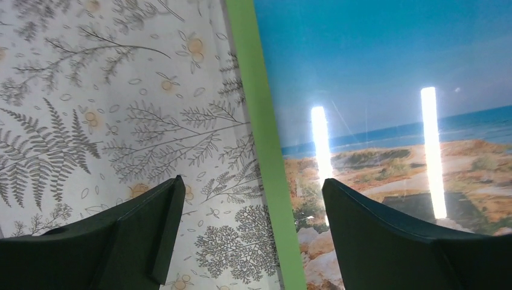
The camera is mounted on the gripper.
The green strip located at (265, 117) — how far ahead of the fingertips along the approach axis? Estimated 8.2 cm.
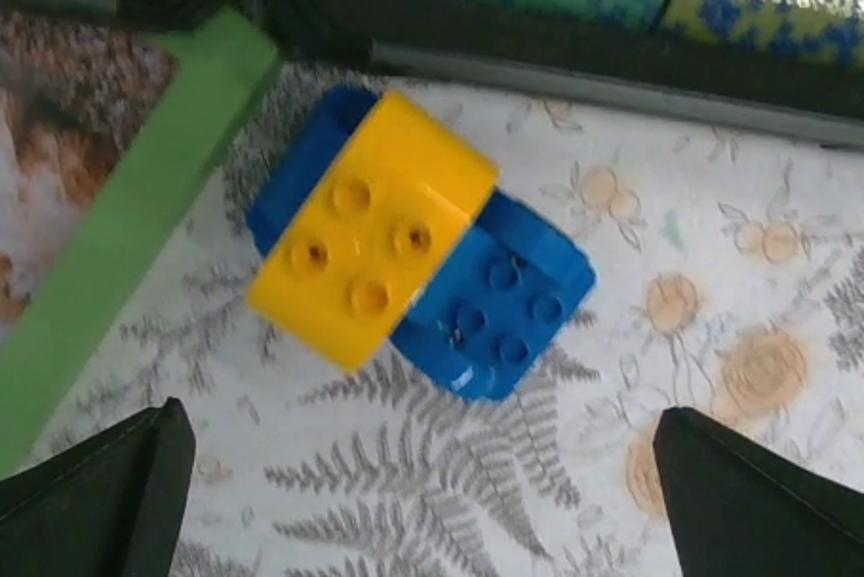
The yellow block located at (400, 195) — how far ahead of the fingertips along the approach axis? Estimated 5.3 cm.
